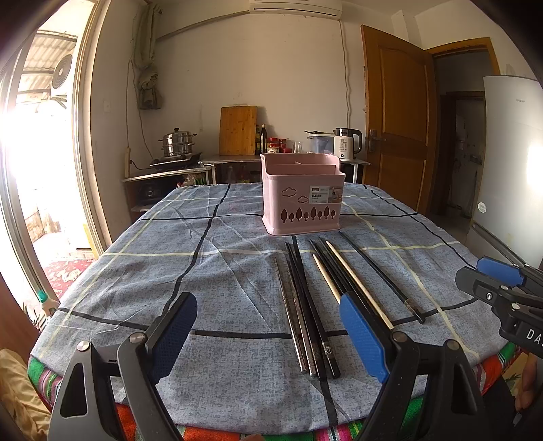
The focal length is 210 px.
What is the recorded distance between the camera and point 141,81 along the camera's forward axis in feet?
3.766

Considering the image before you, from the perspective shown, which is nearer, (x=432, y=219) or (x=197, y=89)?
(x=197, y=89)

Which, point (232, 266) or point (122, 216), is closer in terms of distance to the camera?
point (232, 266)

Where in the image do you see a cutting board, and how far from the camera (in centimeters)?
(238, 131), 156.0 centimeters

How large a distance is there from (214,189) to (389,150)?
1.435m

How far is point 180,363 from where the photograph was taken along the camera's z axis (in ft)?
0.498

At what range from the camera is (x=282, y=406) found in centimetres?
12.1

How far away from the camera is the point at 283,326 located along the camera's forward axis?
7.82 inches

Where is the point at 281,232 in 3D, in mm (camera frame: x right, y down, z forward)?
(23, -9, 379)

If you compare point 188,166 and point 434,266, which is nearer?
point 434,266

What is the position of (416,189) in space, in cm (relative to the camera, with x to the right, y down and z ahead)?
(134.0, -43.3, 151.1)

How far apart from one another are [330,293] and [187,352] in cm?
17.5

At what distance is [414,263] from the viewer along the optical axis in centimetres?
28.1

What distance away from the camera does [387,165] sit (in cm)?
141.5

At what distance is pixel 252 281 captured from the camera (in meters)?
0.264

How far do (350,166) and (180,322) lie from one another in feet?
5.727

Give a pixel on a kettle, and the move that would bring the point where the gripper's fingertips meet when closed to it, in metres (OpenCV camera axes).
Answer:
[346, 142], offset (0.530, -0.680, 1.122)

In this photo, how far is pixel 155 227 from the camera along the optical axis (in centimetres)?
41.3

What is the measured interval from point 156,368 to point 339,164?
413 millimetres

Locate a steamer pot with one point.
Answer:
(178, 142)
